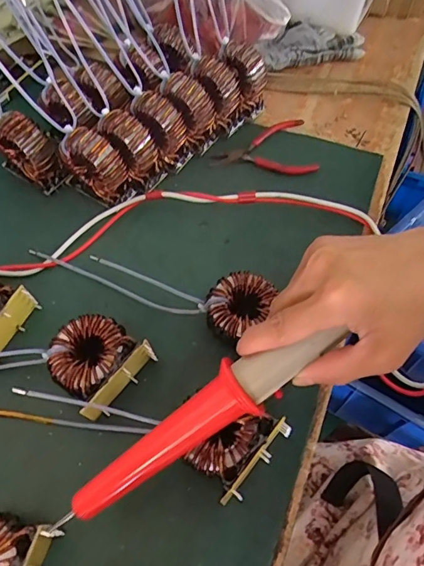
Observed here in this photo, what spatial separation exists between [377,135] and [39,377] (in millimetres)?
453

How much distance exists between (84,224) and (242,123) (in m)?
0.216

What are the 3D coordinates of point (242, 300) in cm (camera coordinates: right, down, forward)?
(2.7, 1.5, 39.9)

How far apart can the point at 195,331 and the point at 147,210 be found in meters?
0.147

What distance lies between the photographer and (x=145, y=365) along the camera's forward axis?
15.85 inches

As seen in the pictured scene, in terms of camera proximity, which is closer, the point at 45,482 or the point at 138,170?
the point at 45,482

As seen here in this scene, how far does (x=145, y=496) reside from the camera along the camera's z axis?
350 mm

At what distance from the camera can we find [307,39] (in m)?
0.558

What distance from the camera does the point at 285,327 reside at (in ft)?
0.849

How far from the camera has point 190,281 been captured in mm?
468

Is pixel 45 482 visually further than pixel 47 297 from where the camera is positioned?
No

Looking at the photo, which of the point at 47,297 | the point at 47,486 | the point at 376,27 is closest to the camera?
the point at 47,486

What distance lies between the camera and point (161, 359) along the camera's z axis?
407 millimetres

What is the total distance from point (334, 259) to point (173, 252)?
0.250m

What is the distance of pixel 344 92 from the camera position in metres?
0.539

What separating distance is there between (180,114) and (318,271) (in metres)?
0.291

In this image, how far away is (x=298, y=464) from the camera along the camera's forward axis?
36.6 centimetres

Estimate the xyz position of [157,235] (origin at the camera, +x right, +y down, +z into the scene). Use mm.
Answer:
(-58, -50, 475)

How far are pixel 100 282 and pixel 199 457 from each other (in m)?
0.197

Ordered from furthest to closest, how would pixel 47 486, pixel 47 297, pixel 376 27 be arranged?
pixel 376 27 → pixel 47 297 → pixel 47 486

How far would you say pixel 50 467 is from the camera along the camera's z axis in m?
0.368

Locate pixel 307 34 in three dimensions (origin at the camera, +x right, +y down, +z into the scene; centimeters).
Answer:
(11.9, -31.0, 55.6)
